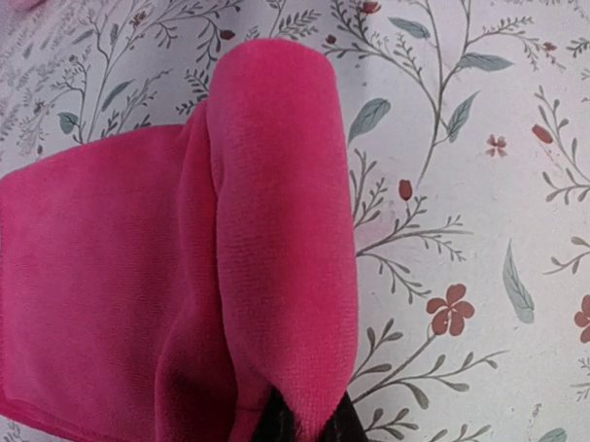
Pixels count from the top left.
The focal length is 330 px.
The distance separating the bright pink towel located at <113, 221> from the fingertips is 10.8 cm.
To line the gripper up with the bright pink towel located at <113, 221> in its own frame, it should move 8.6 cm to the left and 3.5 cm up.
